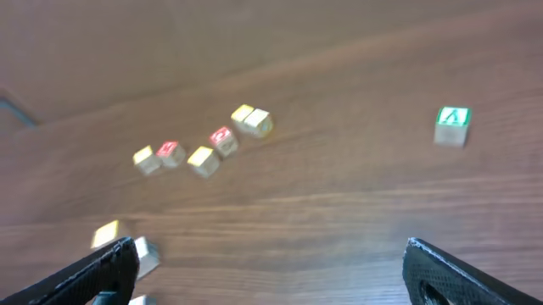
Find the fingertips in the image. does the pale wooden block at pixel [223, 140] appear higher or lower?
higher
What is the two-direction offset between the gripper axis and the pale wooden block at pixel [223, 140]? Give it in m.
left 0.072 meters, down 0.088 meters
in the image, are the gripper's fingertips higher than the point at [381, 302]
yes
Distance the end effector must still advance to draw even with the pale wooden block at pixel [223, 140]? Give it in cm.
31.8 centimeters
